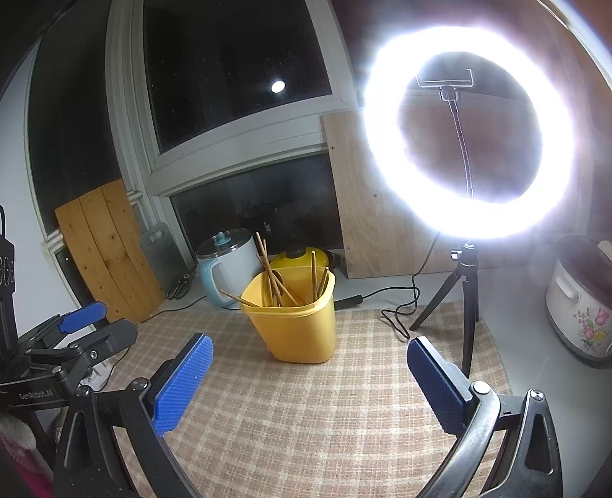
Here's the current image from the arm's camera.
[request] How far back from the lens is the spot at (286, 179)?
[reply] It's about 64.0 centimeters away.
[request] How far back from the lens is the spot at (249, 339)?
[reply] It's about 48.0 centimeters away.
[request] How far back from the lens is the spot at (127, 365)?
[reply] It's about 44.5 centimeters away.
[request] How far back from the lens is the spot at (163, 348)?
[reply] It's about 49.5 centimeters away.
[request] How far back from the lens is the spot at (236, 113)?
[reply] It's about 52.6 centimeters away.
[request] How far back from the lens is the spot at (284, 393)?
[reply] It's about 35.1 centimeters away.
